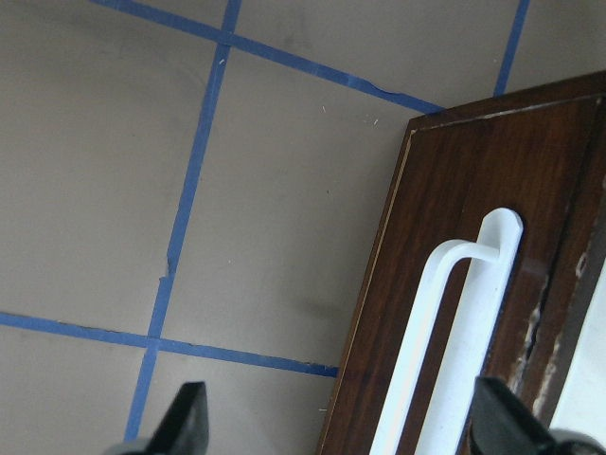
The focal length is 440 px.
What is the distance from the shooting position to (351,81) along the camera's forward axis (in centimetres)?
35.9

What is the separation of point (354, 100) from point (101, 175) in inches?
8.10

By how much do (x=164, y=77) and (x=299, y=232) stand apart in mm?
158

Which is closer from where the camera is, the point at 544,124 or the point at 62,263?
the point at 544,124

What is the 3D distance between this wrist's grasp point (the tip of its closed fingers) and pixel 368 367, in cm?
18.6

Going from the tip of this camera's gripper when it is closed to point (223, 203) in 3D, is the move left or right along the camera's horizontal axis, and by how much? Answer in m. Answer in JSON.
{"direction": "left", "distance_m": 0.078}

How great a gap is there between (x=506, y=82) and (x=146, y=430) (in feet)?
1.409

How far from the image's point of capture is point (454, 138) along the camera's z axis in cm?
29.7

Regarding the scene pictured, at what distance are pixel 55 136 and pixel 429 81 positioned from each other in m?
0.298

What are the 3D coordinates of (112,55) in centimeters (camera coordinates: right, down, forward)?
(-14.2, -12.2, 31.5)

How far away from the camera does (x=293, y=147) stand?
354mm

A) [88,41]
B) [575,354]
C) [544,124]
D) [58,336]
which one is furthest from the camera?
[58,336]

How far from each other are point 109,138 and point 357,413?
0.912 feet

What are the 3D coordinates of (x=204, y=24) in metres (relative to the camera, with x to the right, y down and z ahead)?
(-0.078, -0.150, 0.327)

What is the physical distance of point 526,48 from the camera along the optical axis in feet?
1.285

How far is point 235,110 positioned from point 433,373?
234mm

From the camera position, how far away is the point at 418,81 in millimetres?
372

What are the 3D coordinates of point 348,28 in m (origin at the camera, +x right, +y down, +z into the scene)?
(0.033, -0.158, 0.352)

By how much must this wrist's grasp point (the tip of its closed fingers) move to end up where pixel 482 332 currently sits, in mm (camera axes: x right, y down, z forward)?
(75, -7, 55)

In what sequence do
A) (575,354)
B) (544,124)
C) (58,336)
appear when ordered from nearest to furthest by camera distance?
(575,354), (544,124), (58,336)

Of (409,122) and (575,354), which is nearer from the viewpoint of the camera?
(575,354)

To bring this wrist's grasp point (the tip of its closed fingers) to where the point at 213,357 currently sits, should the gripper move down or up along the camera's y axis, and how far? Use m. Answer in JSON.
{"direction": "down", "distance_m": 0.050}

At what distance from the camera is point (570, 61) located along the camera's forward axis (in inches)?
15.86

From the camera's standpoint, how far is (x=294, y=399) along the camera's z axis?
0.384 m

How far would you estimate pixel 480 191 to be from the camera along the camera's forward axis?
254 millimetres

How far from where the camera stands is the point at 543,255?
0.197 m
